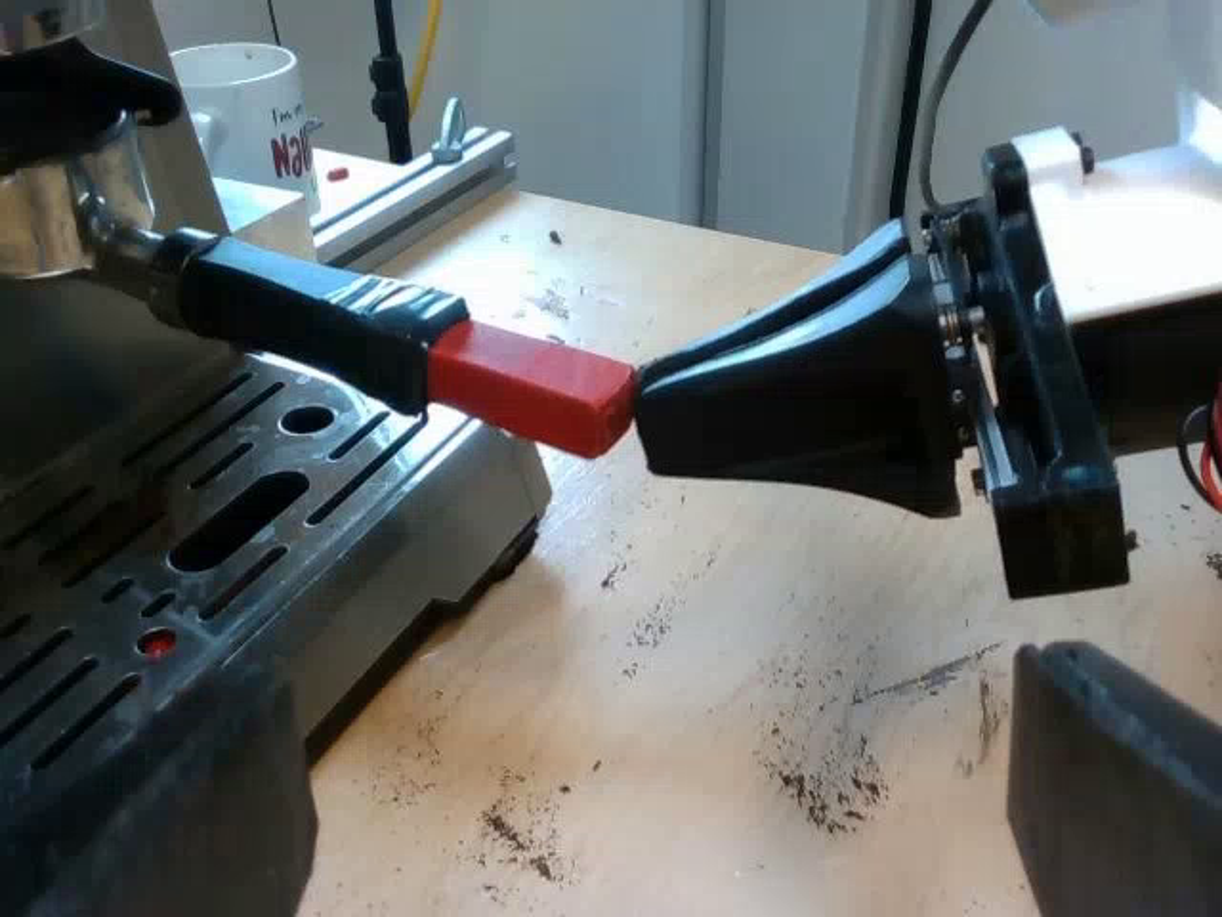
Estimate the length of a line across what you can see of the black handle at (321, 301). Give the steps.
Actual size: about 2.6 cm
Edges: (302, 362), (333, 268)
Size in pixels = sqrt((333 - 302)^2 + (362 - 268)^2) = 99 px
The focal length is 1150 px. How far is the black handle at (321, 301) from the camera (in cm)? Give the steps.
Depth = focal length * actual size / size in pixels = 1150 * 2.6 / 99 = 30.2 cm
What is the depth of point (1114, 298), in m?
0.218
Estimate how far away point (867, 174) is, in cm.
157.4
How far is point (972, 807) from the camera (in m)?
0.351
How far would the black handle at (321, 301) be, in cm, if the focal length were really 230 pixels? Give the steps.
Depth = focal length * actual size / size in pixels = 230 * 2.6 / 99 = 6.0 cm
